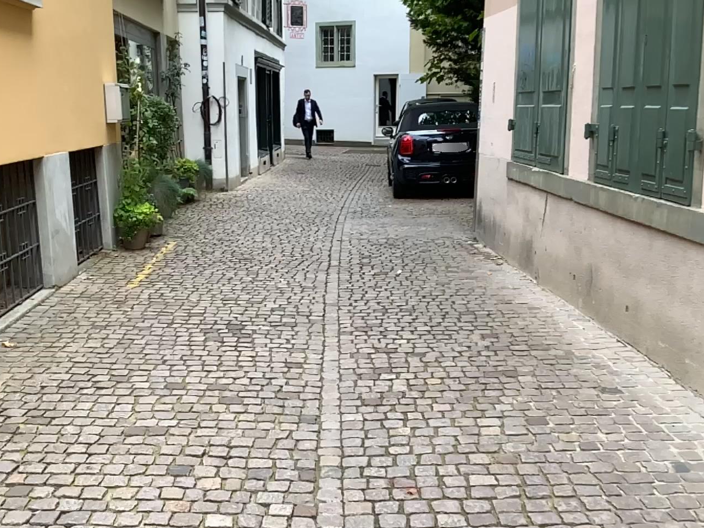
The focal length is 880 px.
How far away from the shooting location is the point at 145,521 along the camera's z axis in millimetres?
2973

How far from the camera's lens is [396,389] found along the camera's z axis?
440 cm

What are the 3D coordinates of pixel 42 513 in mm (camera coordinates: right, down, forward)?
(-1089, 877, 3003)

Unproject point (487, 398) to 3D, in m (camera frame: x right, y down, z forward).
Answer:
(0.65, 0.65, 4.25)

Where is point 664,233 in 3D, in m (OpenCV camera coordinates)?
(1.61, -0.15, 4.62)

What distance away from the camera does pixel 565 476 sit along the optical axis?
11.0 ft

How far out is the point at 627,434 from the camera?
3.72 metres

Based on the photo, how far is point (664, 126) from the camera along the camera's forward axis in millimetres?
4616

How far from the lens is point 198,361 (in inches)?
191

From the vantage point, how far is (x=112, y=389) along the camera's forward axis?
4319 mm

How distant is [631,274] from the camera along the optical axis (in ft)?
16.6

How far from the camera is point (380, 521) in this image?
3.02m
